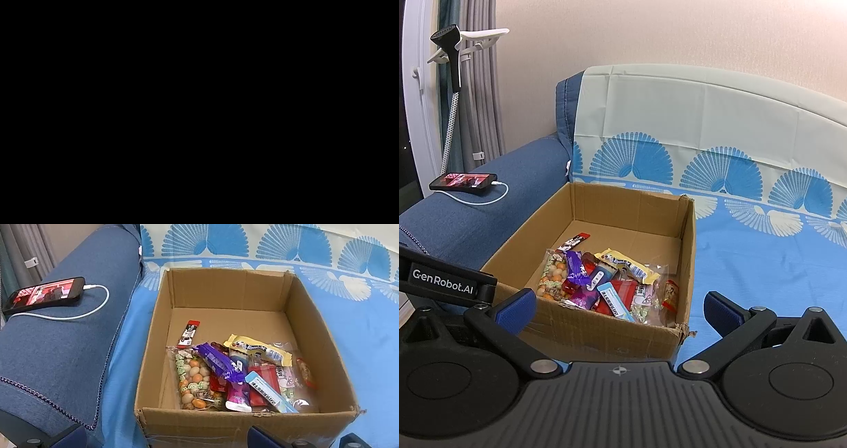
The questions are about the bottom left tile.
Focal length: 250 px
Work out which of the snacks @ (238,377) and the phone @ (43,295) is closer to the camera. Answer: snacks
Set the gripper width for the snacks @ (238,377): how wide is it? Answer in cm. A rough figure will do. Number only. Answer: 3
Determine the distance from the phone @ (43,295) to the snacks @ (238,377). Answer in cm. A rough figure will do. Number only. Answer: 36
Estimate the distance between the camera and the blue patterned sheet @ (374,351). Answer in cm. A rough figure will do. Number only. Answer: 44
